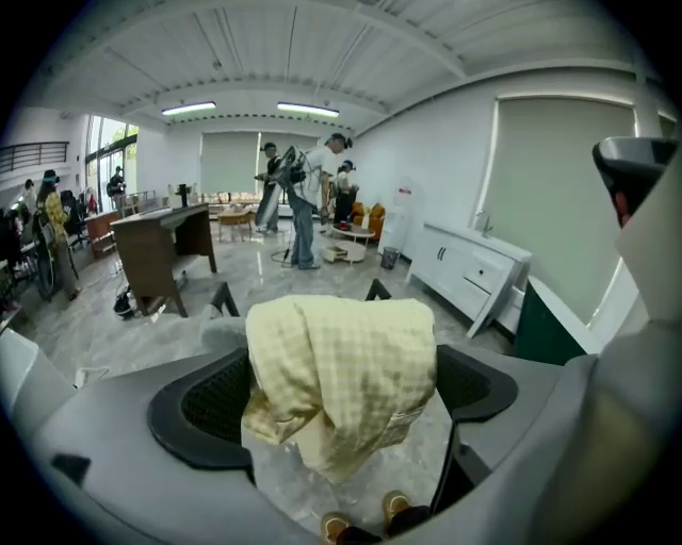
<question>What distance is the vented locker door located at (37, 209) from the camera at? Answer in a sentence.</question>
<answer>There isn't a vented locker door in this view.</answer>
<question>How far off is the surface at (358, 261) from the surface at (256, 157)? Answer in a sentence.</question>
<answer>The real-world distance between the surface at (256, 157) and the surface at (358, 261) is approximately 4.2 m.</answer>
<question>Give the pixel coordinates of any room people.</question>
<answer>(303, 203)</answer>
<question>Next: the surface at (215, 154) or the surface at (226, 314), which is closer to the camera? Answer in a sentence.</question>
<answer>Comparing how far the surface at (215, 154) and the surface at (226, 314) are from the camera, the nearer is the surface at (226, 314).</answer>
